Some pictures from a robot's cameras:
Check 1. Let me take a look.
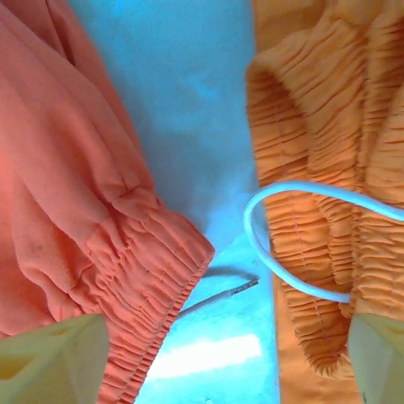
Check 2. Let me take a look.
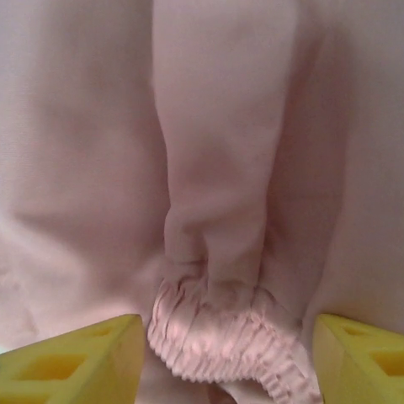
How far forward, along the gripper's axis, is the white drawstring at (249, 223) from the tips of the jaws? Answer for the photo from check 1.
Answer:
about 0.077 metres
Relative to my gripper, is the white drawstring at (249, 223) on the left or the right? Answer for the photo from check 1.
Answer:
right
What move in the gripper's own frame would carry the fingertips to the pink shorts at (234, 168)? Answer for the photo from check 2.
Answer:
right by 0.002 metres, up by 0.042 metres, forward by 0.017 metres
